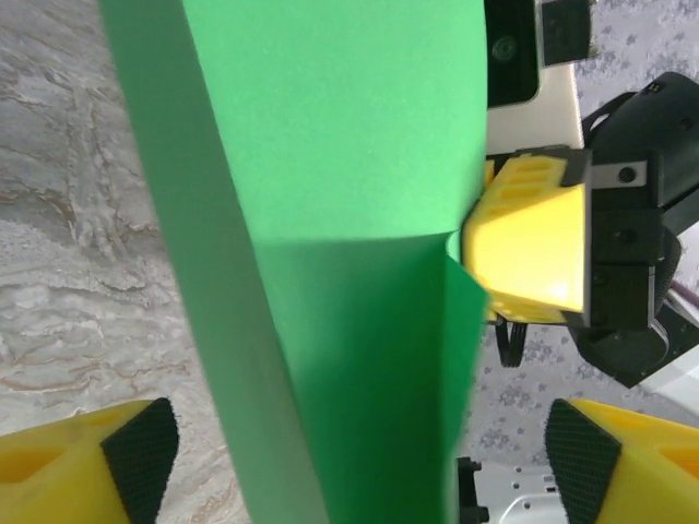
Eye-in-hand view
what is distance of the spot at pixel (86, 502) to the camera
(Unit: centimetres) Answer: 6.5 centimetres
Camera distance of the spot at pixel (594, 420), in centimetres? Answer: 7.6 centimetres
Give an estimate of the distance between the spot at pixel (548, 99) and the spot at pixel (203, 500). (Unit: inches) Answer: 14.1 inches
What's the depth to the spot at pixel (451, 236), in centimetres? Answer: 10.5 centimetres
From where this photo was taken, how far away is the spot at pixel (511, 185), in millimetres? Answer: 122 millimetres
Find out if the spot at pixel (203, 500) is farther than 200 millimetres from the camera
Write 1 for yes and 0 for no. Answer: 1
